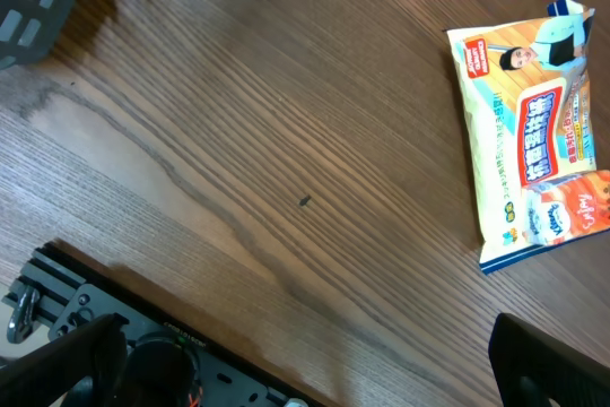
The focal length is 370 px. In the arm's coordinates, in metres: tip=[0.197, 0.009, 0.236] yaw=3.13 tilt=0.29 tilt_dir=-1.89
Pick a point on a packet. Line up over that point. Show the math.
Packet: at (533, 135)
Going straight down, the gripper lands at: (282, 191)
Error right in the image ≈ 0.219 m
Error up in the image ≈ 0.056 m
Image right, in the arm's axes = (cos(yaw), sin(yaw)) = (cos(3.13), sin(3.13)) = (-1.000, 0.012)
Image up, in the arm's axes = (-sin(yaw), cos(yaw)) = (-0.012, -1.000)
Move = error right × image right + error up × image up = 0.219 × (-1.000, 0.012) + 0.056 × (-0.012, -1.000) = (-0.220, -0.053) m
Goal = tip + move = (0.197, 0.009) + (-0.220, -0.053) = (-0.023, -0.044) m
Distance to move = √((-0.220)² + (-0.053)²) = 0.226 m
Lined up before moving (within 0.02 m)? 0.226 ≥ 0.02, so no
